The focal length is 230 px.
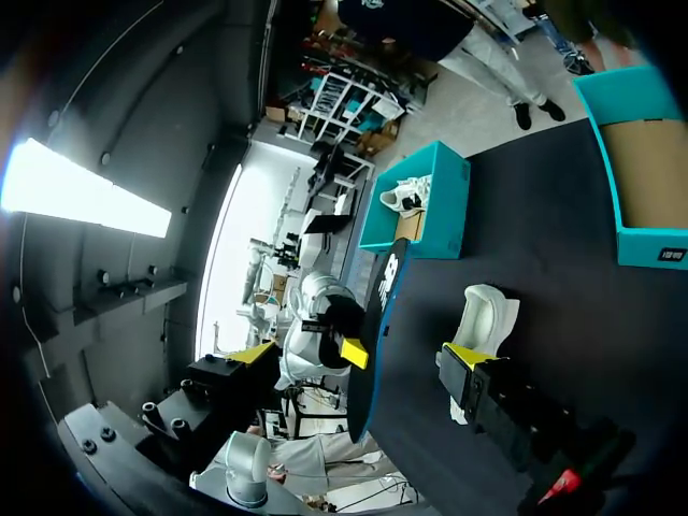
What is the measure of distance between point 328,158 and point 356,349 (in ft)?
12.61

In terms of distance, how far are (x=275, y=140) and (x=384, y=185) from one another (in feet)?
15.45

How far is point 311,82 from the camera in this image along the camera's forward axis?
247.5 centimetres

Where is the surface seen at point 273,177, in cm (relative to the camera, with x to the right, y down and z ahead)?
(-189.7, -187.8, 438.9)

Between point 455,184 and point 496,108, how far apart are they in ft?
5.48

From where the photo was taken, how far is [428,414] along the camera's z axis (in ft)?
1.56

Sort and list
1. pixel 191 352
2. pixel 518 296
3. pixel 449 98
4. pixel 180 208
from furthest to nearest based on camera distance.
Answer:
pixel 191 352 → pixel 180 208 → pixel 449 98 → pixel 518 296

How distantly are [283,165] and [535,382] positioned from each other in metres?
5.23

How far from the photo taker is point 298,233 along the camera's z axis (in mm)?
4287

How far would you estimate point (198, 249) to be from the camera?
3860 mm

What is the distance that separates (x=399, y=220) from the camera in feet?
2.88

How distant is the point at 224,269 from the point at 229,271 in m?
0.14

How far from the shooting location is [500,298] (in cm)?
35.6

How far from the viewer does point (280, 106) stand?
353.2cm

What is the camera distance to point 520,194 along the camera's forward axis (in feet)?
1.32

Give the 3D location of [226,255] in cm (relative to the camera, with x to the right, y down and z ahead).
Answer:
(-282.8, -19.4, 414.1)

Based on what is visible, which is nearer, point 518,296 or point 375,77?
point 518,296

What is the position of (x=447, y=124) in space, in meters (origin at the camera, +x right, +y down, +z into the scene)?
(0.935, -1.518, 1.974)

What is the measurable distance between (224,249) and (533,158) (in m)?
4.99

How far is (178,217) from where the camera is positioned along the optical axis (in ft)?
11.14

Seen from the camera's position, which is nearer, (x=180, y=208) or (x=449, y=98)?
(x=449, y=98)

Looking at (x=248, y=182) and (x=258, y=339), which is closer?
(x=258, y=339)

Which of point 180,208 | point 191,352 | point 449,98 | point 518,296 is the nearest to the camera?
point 518,296
